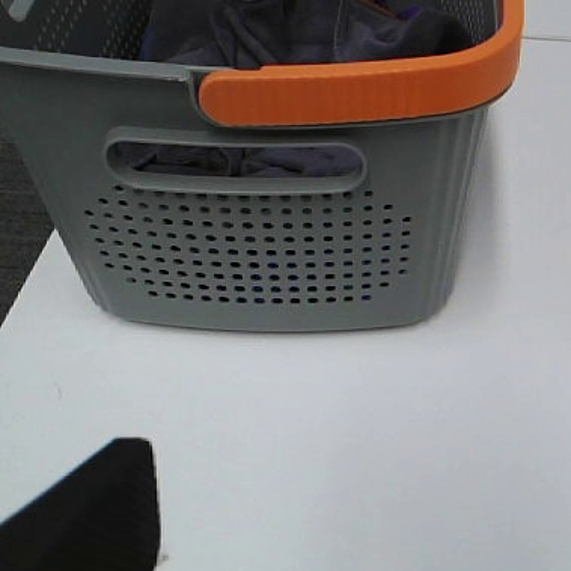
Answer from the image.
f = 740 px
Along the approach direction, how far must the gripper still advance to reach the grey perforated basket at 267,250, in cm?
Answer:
27.5 cm along the approach axis.
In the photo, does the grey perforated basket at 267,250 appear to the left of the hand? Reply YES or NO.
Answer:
YES
